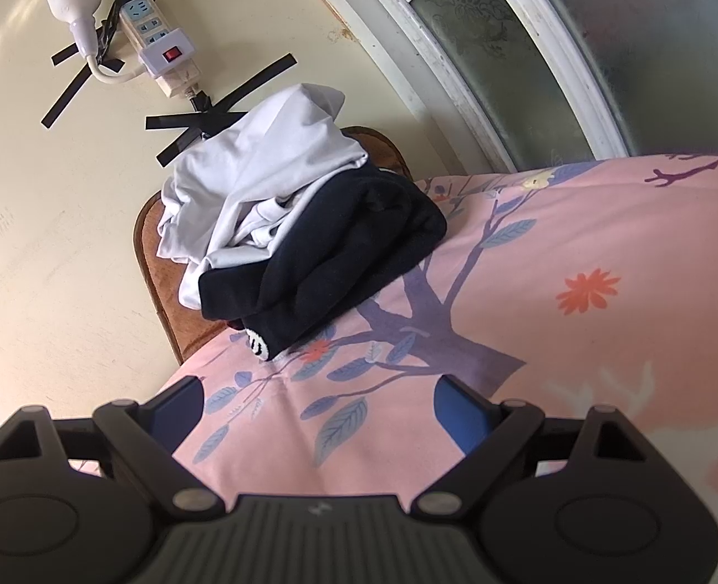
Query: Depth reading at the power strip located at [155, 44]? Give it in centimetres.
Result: 39 cm
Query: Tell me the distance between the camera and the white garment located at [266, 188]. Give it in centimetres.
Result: 31 cm
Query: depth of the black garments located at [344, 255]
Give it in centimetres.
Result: 30 cm
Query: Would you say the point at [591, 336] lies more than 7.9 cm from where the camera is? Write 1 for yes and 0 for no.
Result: 1
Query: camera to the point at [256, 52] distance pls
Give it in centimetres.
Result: 49 cm
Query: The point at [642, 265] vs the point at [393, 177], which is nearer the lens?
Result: the point at [642, 265]
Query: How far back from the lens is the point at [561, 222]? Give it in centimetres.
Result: 24 cm
